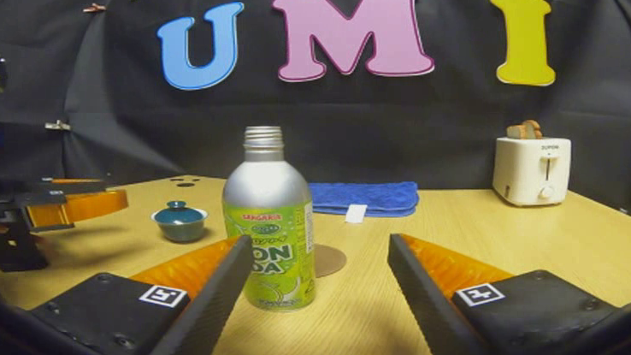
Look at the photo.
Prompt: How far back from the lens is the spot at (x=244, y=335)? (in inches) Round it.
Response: around 7 in

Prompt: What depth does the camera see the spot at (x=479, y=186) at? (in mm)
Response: around 552 mm

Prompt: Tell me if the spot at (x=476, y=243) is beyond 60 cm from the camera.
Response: no

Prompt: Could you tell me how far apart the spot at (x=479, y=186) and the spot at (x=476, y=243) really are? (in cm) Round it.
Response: around 31 cm

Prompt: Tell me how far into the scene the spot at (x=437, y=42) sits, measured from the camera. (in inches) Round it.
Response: around 18 in

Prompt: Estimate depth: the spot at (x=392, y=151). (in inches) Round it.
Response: around 23 in

